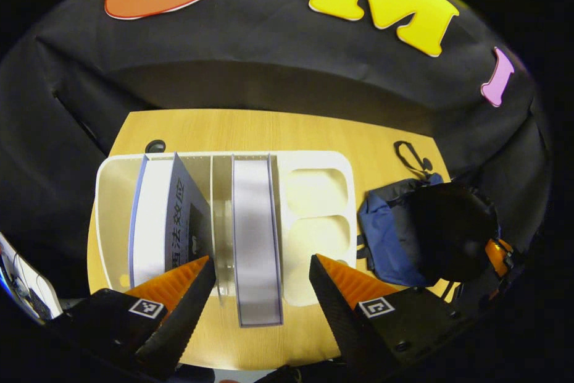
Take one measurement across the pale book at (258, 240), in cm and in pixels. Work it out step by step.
Actual size ≈ 3.5 cm
Edge pixels: (233, 242), (278, 240)
Size in the image = √((278 - 233)² + (242 - 240)²) = 45 px
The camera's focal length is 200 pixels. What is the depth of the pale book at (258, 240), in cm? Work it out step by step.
Distance from the camera = focal length × actual size / size in the image = 200 × 3.5 / 45 = 15.6 cm
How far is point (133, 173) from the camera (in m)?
0.244
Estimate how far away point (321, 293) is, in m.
0.109
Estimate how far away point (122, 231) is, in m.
0.234
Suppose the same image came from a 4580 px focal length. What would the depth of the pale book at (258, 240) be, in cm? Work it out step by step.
Distance from the camera = focal length × actual size / size in the image = 4580 × 3.5 / 45 = 356.2 cm
